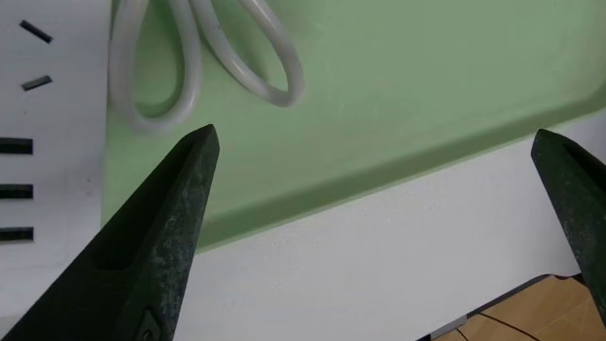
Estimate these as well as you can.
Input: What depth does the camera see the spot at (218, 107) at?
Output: The spot at (218, 107) lies at roughly 17.3 cm from the camera.
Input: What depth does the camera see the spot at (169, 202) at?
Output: The spot at (169, 202) lies at roughly 9.2 cm from the camera.
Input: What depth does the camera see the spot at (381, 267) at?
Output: The spot at (381, 267) lies at roughly 25.0 cm from the camera.
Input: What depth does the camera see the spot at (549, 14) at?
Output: The spot at (549, 14) lies at roughly 22.3 cm from the camera.
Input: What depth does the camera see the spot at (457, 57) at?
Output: The spot at (457, 57) lies at roughly 21.0 cm from the camera.
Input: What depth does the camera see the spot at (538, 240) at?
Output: The spot at (538, 240) lies at roughly 30.8 cm from the camera.
